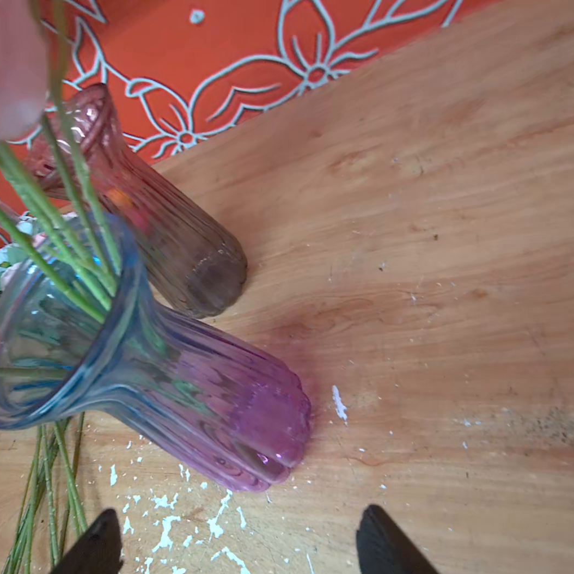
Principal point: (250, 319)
Input: Quick one: the vase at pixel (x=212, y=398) relative to the gripper fingertips, in centimeters, axes x right, y down, z forward?
Output: (-1.6, -0.5, 12.1)
